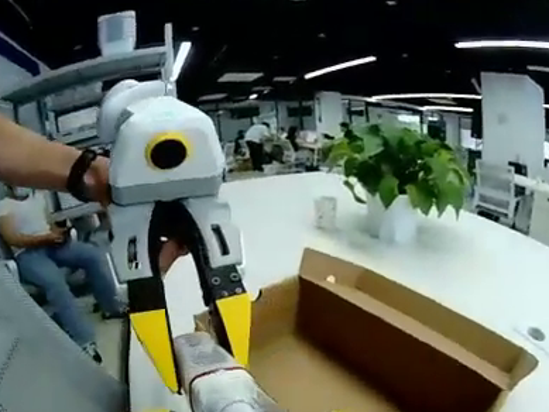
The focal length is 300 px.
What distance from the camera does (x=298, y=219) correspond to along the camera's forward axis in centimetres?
93.6

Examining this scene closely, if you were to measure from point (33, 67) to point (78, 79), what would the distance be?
3.646 feet

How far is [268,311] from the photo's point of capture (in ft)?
1.180

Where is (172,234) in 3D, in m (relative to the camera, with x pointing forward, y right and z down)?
(0.210, -0.074, 0.020)

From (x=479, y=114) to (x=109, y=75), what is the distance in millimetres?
5842

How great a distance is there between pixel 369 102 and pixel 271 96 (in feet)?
6.929

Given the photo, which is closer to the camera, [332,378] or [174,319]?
[332,378]

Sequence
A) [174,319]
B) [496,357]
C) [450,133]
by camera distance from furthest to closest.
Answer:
1. [450,133]
2. [174,319]
3. [496,357]

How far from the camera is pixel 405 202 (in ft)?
2.263

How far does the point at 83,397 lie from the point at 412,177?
719mm

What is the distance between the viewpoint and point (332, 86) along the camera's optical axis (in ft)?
20.302

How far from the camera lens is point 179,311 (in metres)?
0.463

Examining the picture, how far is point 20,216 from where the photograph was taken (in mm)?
1371

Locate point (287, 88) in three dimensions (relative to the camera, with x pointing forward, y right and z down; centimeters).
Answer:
(629.7, 31.9, -264.2)

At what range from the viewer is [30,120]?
7.414ft

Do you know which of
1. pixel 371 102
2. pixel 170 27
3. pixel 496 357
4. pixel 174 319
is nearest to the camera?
pixel 496 357

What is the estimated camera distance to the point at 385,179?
2.019 ft

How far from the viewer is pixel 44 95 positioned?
2106mm

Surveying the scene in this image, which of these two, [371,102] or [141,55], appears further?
[371,102]

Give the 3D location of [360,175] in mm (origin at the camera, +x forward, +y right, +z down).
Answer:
(702, 206, -79)

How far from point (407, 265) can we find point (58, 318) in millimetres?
1772

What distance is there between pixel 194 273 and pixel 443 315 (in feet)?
1.585

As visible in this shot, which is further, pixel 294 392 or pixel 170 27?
pixel 170 27
